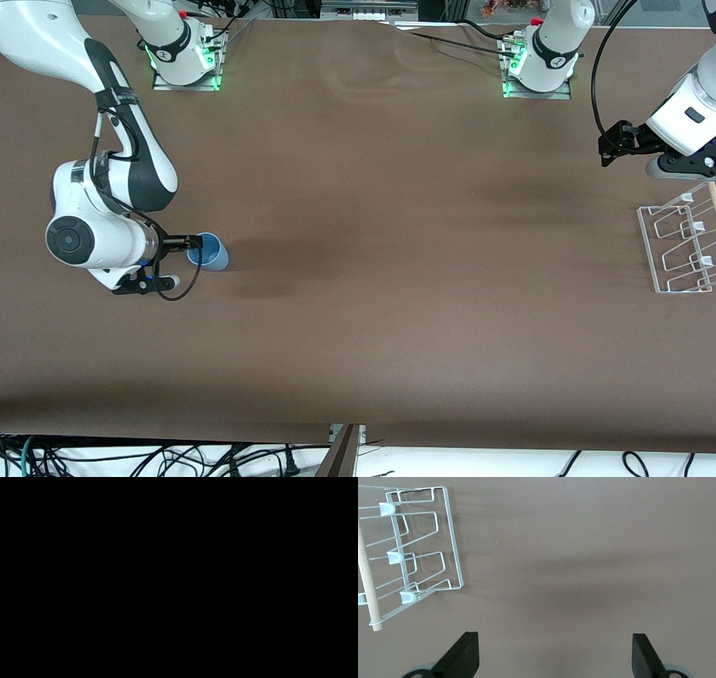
Prompt: What is the depth value of the rod at (366, 577)? (Unit: cm)
Response: 41.7 centimeters

Prompt: Please report the left/right offset of the rod at (366, 577) from the gripper. (Unit: cm)
Response: left by 32.4 centimeters

